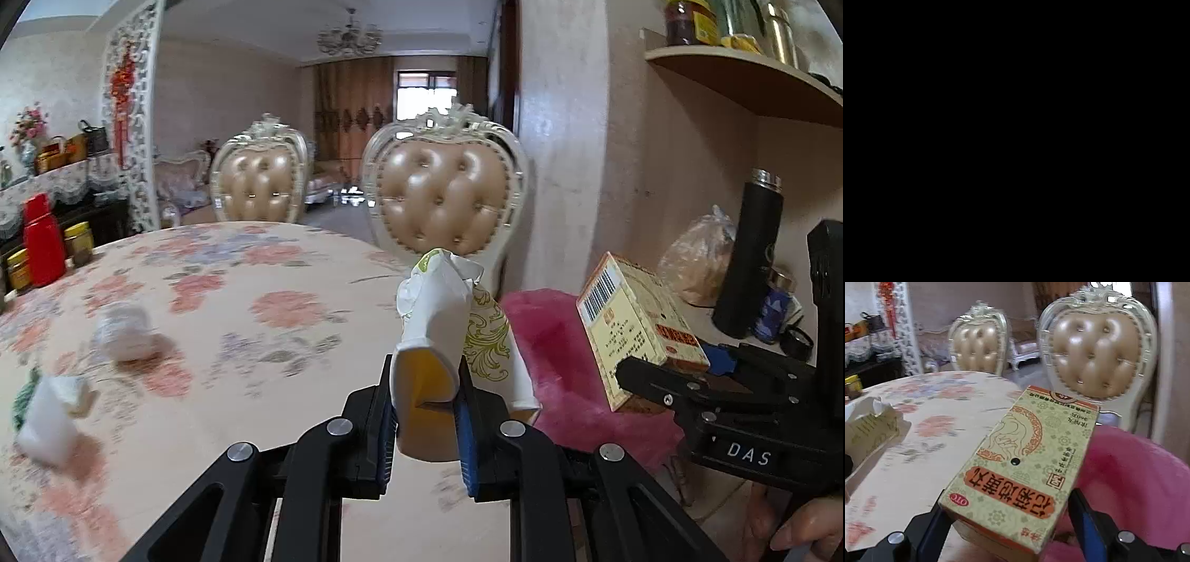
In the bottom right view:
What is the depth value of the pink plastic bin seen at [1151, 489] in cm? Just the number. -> 27.7
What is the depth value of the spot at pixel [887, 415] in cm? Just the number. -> 15.5
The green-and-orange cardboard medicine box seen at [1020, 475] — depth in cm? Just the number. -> 9.9
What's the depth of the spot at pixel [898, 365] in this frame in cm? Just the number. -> 260.0
